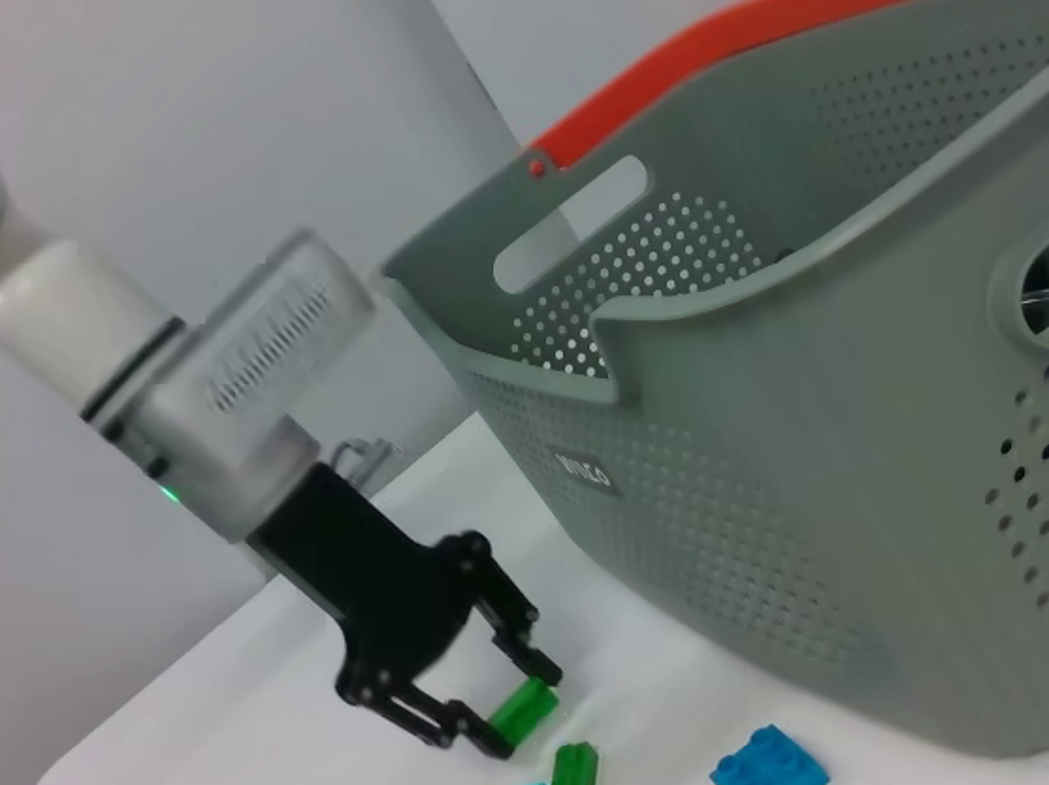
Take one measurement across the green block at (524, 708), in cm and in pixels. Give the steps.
Actual span ≈ 3.0 cm
Endpoints: (501, 735), (547, 685)
Span in pixels = √((547 − 501)² + (735 − 685)²) = 68 px
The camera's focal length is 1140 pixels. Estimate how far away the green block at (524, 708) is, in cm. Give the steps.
Depth = focal length × actual span ÷ span in pixels = 1140 × 3.0 ÷ 68 = 50.3 cm
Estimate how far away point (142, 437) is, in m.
0.436
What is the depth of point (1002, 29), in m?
0.469
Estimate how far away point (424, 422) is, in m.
0.912
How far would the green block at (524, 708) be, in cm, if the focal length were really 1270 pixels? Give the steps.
Depth = focal length × actual span ÷ span in pixels = 1270 × 3.0 ÷ 68 = 56.0 cm
